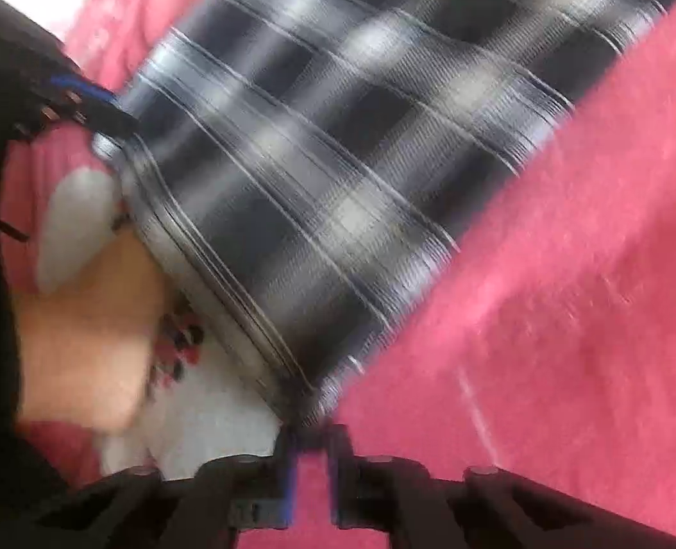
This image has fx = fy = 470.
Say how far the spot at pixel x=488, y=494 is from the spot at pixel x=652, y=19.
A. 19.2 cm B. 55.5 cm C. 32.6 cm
A
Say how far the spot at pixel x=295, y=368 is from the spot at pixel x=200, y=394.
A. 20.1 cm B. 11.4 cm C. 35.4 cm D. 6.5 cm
D
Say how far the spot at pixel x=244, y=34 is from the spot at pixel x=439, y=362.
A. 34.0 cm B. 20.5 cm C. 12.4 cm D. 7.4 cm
B
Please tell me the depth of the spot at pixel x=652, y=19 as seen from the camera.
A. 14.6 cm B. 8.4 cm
A
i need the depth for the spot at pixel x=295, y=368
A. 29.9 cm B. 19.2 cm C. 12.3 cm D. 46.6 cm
B
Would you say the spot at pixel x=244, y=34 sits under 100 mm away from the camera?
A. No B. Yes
A
